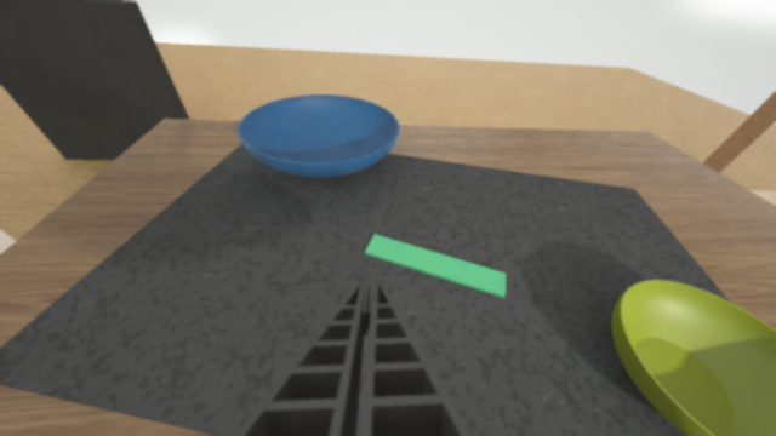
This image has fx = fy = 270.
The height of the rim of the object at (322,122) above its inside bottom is 4.7 cm.
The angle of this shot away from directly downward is 47°.
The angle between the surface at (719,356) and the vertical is 56°.
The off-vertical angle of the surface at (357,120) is 50°.
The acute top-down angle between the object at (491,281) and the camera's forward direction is 75°.
